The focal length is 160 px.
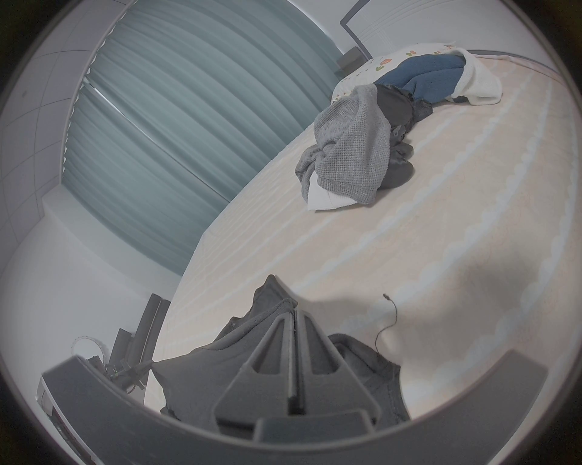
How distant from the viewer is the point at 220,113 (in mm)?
961

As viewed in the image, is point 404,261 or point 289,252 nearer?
point 404,261

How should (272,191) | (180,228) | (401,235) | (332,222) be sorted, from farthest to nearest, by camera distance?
(180,228), (272,191), (332,222), (401,235)

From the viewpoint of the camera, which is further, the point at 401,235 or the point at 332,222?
the point at 332,222

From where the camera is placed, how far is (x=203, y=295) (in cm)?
46.9

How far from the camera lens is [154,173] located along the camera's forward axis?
1142mm

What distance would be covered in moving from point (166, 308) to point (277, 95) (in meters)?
2.712

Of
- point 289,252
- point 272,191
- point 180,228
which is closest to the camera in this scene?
point 289,252

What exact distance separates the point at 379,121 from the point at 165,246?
7.655ft

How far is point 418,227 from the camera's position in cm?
13.8

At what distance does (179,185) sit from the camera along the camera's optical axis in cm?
126.5

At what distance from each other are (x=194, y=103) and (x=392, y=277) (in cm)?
151.1

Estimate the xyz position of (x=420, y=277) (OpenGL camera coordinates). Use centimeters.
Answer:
(11.7, -4.0, -11.3)

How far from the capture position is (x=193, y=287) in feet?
2.074

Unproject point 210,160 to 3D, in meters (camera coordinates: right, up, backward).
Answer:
(-0.681, 0.618, -1.183)

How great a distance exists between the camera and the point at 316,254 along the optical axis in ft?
0.740

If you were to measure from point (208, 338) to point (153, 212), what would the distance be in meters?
1.766

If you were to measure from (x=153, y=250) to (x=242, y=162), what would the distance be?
1.726 m

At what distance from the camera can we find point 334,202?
227 millimetres

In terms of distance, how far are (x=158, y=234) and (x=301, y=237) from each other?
2.068 m

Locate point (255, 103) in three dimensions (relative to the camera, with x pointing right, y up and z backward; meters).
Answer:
(-0.263, 0.977, -0.965)

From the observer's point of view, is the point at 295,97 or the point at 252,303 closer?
the point at 252,303

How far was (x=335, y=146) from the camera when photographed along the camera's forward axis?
0.587 feet
